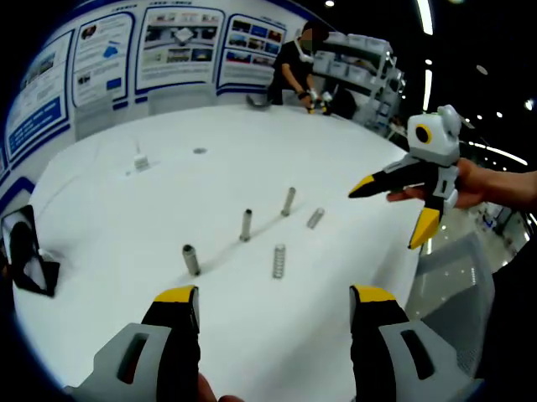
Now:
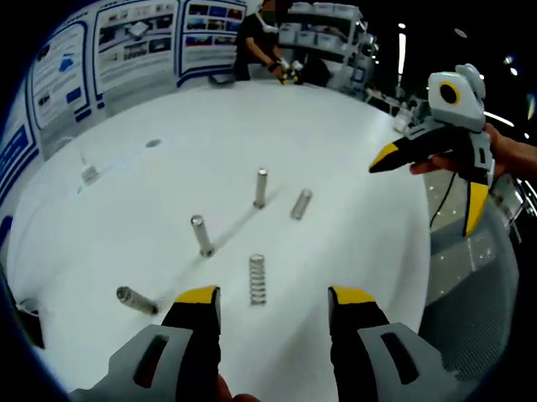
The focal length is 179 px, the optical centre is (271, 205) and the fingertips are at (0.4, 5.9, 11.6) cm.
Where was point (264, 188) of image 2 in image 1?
[291, 201]
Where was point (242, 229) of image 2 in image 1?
[270, 229]
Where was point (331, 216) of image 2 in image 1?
[336, 230]
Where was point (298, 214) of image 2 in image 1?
[312, 225]
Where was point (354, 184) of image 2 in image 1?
[358, 209]
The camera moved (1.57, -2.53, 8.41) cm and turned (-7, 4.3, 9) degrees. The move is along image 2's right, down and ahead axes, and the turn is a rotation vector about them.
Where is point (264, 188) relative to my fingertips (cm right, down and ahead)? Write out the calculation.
Match in image 1: (291, 201)
Lens distortion: small
Without the rotation = (291, 201) rotated by (7, -4.3, -9) degrees = (275, 177)
Disparity in x = 275 - 264 = 11 px
Pixels from centre = 275 - 271 = 4 px
Depth = (focal length * move right - pixels from centre * move ahead) / disparity = (179 * 1.57 - 4 * 8.41) / 11 = (281.03 - 33.64) / 11 = 247.39 / 11 = 22.5 cm
Right of the camera = (x - centre x) * depth / focal length = (264 - 271) * 22.5 / 179 = -0.9 cm
Down from the camera = (y - centre y) * depth / focal length = (188 - 205) * 22.5 / 179 = -2.1 cm
From the fingertips = (right, down, depth) - fingertips = (-0.9, -2.1, 22.5) - (0.4, 5.9, 11.6) = (-1.3, -8.0, 10.9) cm
Would the fingertips close on that exact spot? no
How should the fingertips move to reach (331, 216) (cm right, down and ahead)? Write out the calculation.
Match in image 1: (336, 230)
Lens distortion: small
Without the rotation = (336, 230) rotated by (7, -4.3, -9) degrees = (322, 199)
Disparity in y = 199 - 216 = -17 px
Pixels from centre = 199 - 205 = -6 px
Depth = (focal length * move down - pixels from centre * move ahead) / disparity = (179 * (-2.53) - (-6) * 8.41) / (-17) = (-452.87 - (-50.46)) / (-17) = -402.41 / (-17) = 23.7 cm
Right of the camera ≈ 8.2 cm
Down from the camera ≈ 1.6 cm
From the fingertips = (right, down, depth) - fingertips = (8.2, 1.6, 23.7) - (0.4, 5.9, 11.6) = (7.8, -4.3, 12.1) cm
Would the fingertips close on that exact spot? no
